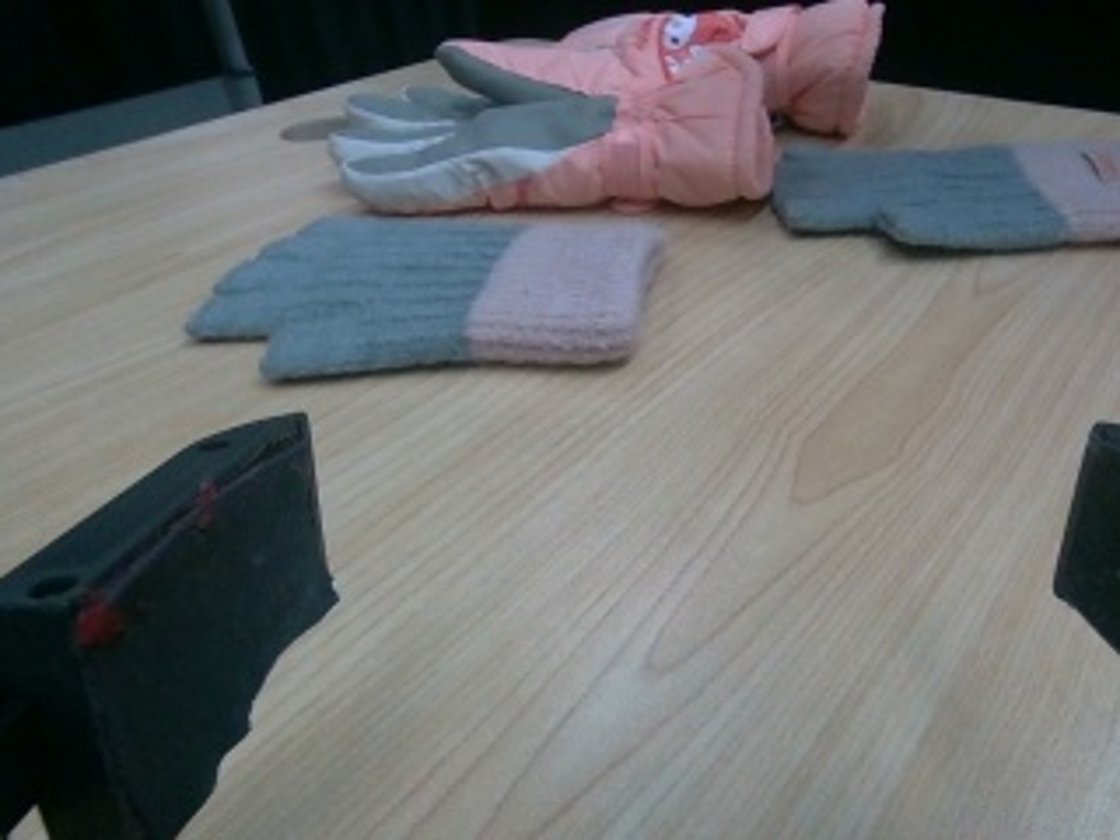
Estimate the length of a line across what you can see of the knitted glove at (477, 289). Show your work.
True span ≈ 15.4 cm
Opposite edges: (206, 304), (650, 280)
Apparent span = sqrt((650 - 206)^2 + (304 - 280)^2) = 445 px
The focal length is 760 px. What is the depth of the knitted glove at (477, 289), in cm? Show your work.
Distance from the camera = focal length * true span / apparent span = 760 * 15.4 / 445 = 26.3 cm
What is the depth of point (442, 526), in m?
0.180
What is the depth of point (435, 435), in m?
0.209
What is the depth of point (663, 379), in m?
0.225
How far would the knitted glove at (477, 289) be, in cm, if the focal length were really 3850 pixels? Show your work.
Distance from the camera = focal length * true span / apparent span = 3850 * 15.4 / 445 = 133.2 cm
